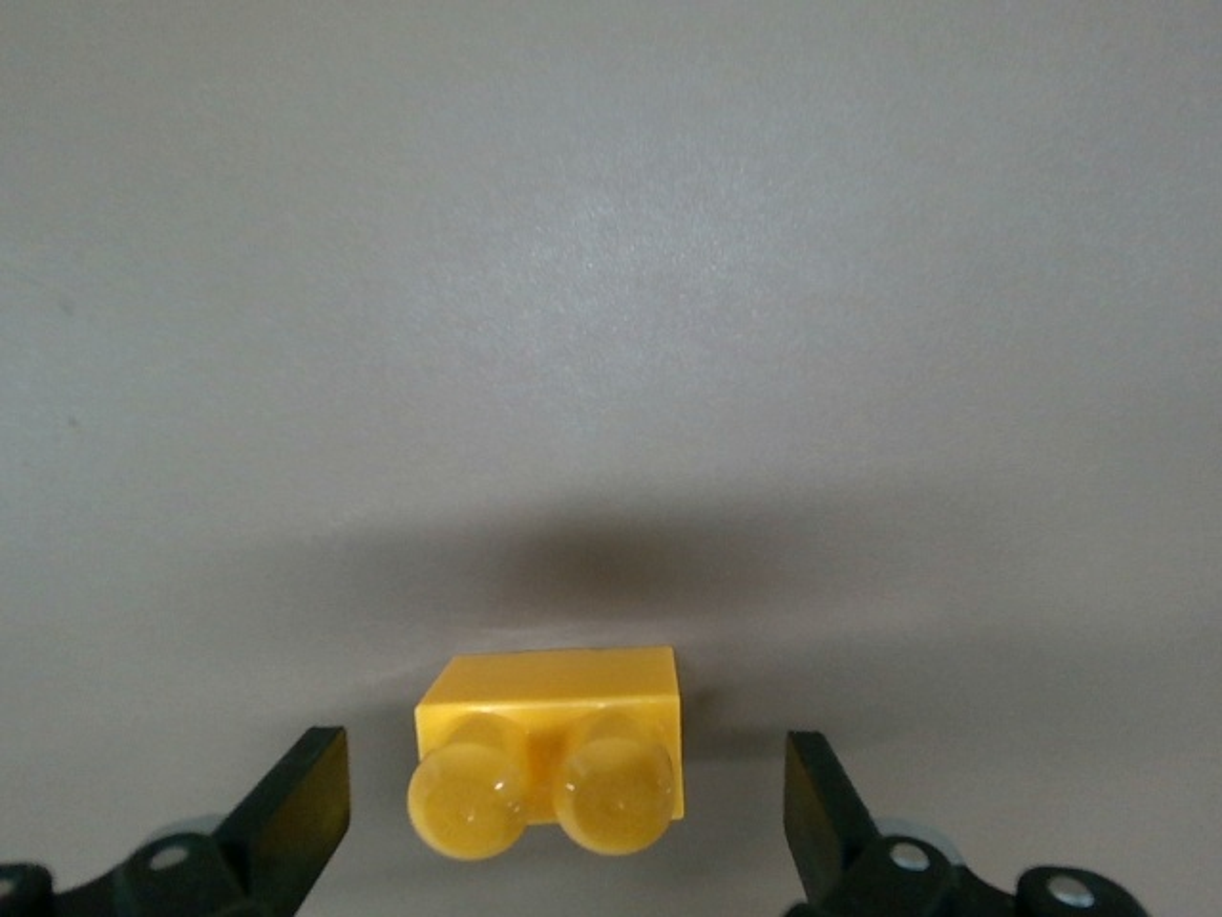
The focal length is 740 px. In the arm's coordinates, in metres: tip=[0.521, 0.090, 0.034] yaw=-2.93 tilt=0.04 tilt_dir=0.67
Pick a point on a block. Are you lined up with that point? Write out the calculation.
Block: at (550, 776)
Where the gripper would land: (570, 746)
Gap right in the picture ~ -0.003 m
Gap up in the picture ~ -0.006 m
Picture right, in the arm's axes = (cos(yaw), sin(yaw)) = (cos(-2.93), sin(-2.93)) = (-0.978, -0.210)
Picture up, in the arm's axes = (-sin(yaw), cos(yaw)) = (0.210, -0.978)
Move = gap right * picture right + gap up * picture up = -0.003 * (-0.978, -0.210) + (-0.006) * (0.210, -0.978) = (0.002, 0.006) m
Target = tip + move = (0.521, 0.090) + (0.002, 0.006) = (0.523, 0.096) m
Length of the move = sqrt(0.002**2 + 0.006**2) = 0.006 m
Lined up (within 0.02 m)? 0.006 < 0.02, so yes
